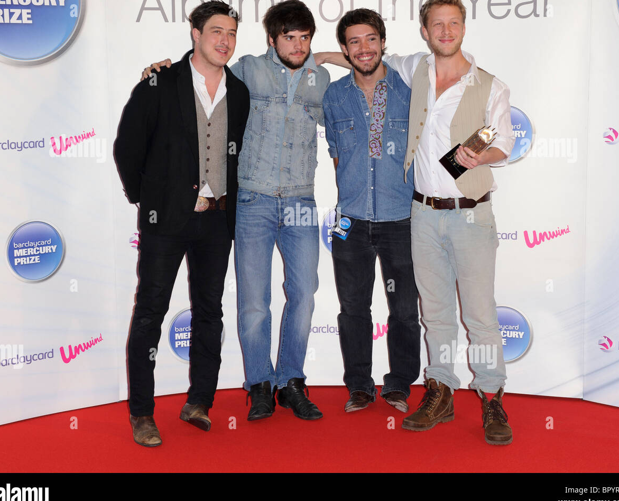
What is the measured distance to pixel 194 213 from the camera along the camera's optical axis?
3.37m

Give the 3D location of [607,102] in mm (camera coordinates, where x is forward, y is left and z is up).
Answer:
(3832, -1897, 942)

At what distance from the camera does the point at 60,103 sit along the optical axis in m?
3.76

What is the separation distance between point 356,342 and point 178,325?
1289mm

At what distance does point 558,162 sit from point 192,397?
2.78m

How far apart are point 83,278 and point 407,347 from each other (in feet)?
7.00

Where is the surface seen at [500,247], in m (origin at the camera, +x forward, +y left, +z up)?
(4.13, -1.31, 0.02)

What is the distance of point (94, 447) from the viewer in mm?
3317

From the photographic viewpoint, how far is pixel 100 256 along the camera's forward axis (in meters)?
3.99

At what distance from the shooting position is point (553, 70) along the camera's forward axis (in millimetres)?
3920

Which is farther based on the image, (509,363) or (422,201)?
(509,363)

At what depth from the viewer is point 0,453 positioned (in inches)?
129

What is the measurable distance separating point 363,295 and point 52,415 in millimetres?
2107

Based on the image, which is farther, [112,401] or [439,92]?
[112,401]

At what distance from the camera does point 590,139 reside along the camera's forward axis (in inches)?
154

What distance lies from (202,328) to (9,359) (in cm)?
124

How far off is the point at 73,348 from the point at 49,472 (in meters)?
1.04

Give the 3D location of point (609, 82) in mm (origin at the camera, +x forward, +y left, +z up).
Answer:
(3807, -1902, 1063)

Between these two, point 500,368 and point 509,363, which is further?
point 509,363

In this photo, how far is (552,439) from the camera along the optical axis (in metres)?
3.37

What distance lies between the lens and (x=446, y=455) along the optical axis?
10.3 feet
